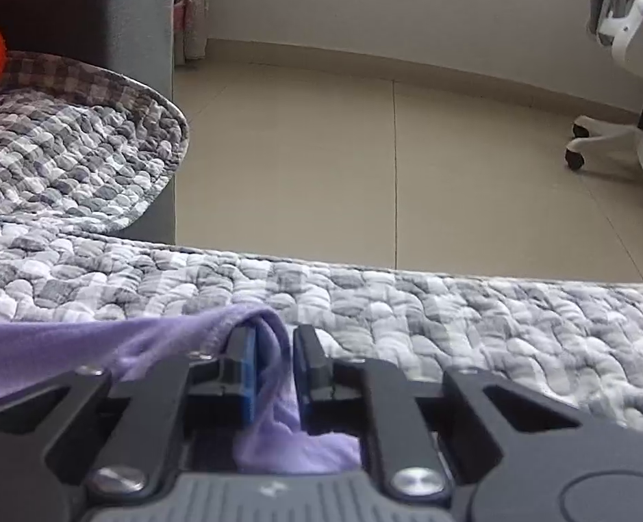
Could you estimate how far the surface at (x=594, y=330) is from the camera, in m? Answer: approximately 0.216m
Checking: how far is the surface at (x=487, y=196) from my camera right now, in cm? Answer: approximately 113.2cm
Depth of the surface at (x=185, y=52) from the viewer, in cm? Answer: approximately 164.8cm
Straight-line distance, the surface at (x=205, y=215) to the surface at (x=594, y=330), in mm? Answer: approximately 818mm
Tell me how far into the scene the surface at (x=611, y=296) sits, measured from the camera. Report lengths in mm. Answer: approximately 243mm
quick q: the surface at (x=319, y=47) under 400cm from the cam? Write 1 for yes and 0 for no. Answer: 1
